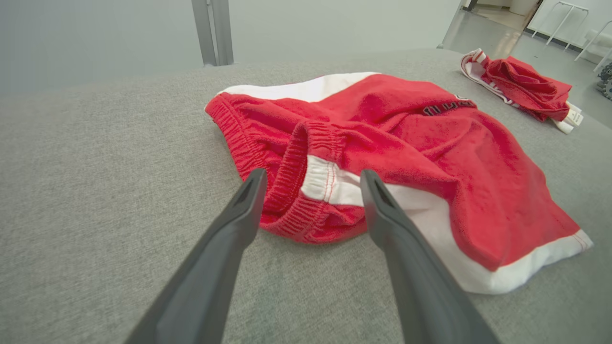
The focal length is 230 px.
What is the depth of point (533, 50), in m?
2.626
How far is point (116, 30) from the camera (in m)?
0.476
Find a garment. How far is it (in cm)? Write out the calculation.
Pixel: (530, 91)
Endpoints: (513, 105), (532, 68)
Apparent span = √((532 − 513)² + (105 − 68)²) = 42 px
Actual span ≈ 6.2 cm
Distance = focal length × actual span / apparent span = 230 × 6.2 / 42 = 34.0 cm
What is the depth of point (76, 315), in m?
0.109
